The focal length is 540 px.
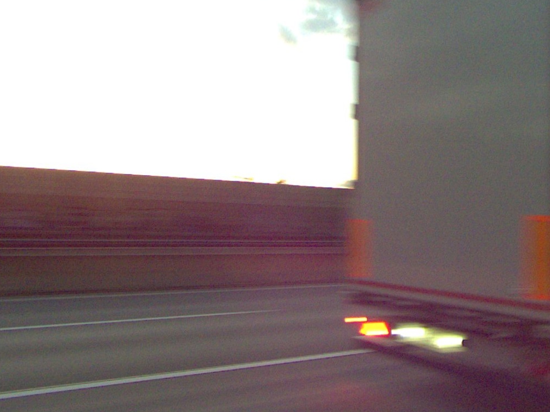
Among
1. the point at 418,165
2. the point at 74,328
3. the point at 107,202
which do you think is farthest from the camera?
the point at 107,202

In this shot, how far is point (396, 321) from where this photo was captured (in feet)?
9.22

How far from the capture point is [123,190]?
35197mm

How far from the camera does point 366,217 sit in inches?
117

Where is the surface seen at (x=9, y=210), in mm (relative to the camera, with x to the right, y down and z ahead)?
(-15394, 250, 32129)

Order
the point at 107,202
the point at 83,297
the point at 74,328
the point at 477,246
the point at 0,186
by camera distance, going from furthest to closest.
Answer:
the point at 107,202 → the point at 0,186 → the point at 83,297 → the point at 74,328 → the point at 477,246

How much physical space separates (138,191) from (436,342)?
113 feet

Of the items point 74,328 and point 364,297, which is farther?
point 74,328

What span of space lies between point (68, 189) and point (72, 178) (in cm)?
70

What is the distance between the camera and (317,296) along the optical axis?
3.40 metres

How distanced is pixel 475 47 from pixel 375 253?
126 cm

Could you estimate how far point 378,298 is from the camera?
2.91 meters

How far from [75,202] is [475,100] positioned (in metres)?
33.6

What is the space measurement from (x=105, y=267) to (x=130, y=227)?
22959 mm

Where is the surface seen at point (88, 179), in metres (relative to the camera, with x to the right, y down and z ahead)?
(-11.53, -1.56, 34.18)

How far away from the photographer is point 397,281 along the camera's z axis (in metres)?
2.83

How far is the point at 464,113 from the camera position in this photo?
2961mm

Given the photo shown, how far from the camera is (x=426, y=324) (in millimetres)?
2831

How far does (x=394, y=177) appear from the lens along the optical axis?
112 inches

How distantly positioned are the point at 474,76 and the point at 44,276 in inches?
452

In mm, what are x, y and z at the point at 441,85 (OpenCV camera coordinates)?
(910, -629, 2939)

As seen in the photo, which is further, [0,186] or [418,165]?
[0,186]
